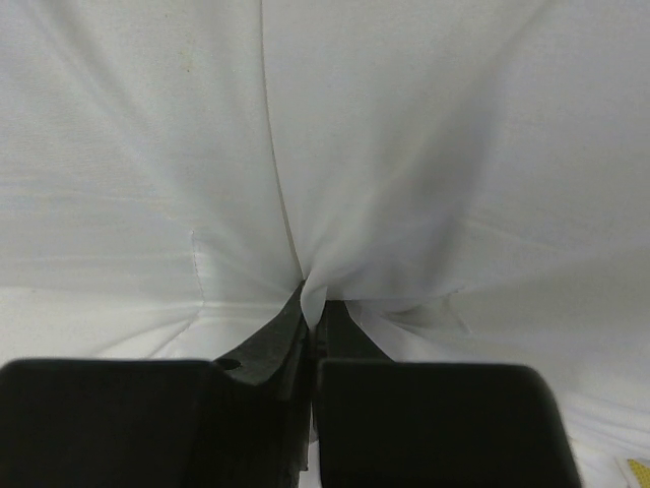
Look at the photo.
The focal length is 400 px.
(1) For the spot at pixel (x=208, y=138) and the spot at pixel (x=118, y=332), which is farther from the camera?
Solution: The spot at pixel (x=118, y=332).
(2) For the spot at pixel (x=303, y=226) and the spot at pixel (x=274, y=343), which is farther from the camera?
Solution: The spot at pixel (x=303, y=226).
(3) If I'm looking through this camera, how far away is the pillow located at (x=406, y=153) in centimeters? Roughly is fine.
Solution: 15 cm.
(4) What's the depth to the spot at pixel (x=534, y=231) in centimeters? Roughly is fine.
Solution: 15 cm.
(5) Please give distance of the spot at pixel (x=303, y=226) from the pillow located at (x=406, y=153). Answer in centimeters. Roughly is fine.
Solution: 5 cm.
